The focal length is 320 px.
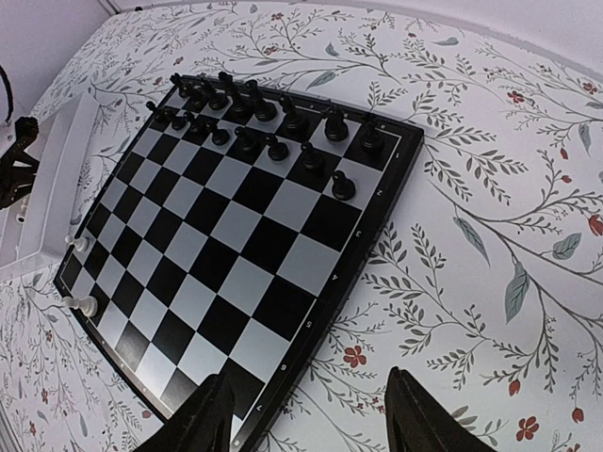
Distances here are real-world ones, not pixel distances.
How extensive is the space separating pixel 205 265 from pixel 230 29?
0.33 meters

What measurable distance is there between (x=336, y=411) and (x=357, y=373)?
2.9cm

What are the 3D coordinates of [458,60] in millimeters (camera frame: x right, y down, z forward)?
(146, -153, 251)

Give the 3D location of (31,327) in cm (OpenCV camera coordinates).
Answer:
(-34.4, 13.1, 29.1)

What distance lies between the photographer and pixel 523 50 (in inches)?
9.25

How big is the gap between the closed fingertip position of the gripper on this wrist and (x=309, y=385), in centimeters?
11.1

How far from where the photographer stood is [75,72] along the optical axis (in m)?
0.53

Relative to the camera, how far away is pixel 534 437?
13.4cm

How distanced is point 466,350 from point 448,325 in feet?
0.07

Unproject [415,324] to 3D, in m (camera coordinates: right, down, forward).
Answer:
(0.071, 0.063, 0.187)

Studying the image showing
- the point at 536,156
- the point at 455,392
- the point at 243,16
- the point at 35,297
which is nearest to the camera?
the point at 455,392

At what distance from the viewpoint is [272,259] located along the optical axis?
21.3 centimetres

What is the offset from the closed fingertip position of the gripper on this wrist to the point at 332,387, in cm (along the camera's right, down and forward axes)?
(1.7, 5.2, 9.3)

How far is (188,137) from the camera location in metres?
0.28

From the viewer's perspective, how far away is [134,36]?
482 millimetres

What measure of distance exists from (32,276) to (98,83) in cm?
34.3

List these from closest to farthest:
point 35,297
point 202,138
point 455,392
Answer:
point 455,392 < point 202,138 < point 35,297

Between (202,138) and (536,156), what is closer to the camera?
(536,156)

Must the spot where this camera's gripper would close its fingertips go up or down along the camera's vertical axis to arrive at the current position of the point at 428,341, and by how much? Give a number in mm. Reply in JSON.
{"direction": "down", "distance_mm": 21}

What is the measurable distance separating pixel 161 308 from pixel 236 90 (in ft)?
0.61

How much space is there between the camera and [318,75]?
288mm

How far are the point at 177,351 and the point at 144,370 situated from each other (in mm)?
37

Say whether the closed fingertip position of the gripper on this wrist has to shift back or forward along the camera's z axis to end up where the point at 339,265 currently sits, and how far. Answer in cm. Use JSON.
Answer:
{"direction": "forward", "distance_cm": 10.6}

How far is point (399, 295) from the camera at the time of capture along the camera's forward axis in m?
0.20

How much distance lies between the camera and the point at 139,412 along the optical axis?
0.702 ft

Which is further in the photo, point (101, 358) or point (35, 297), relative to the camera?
point (35, 297)
